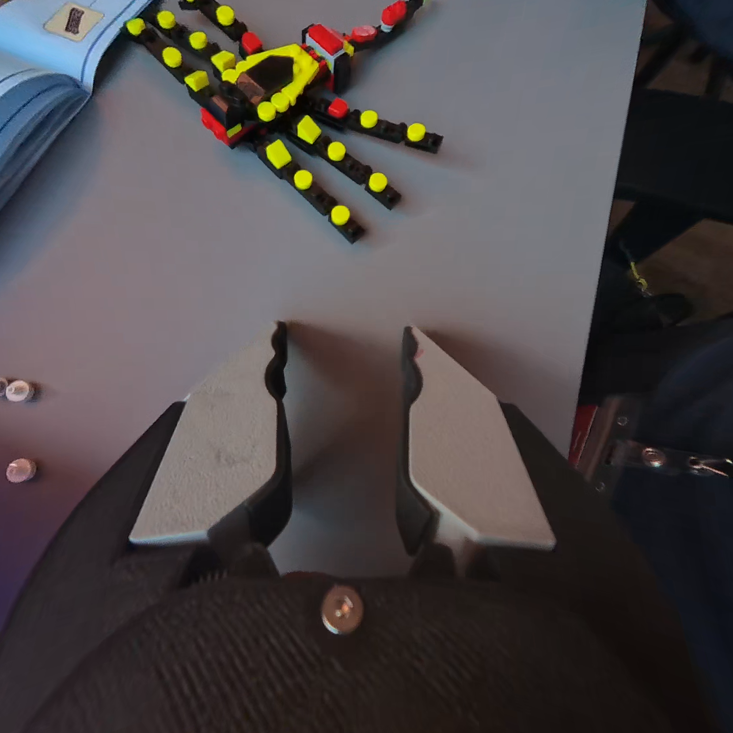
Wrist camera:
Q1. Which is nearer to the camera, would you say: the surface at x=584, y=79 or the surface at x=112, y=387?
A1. The surface at x=112, y=387.

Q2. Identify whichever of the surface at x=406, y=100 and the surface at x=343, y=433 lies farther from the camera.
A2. The surface at x=406, y=100.

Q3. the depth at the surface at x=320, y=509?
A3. About 138 millimeters.

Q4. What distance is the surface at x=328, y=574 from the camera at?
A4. About 134 millimeters.

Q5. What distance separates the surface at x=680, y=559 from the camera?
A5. About 155 millimeters.

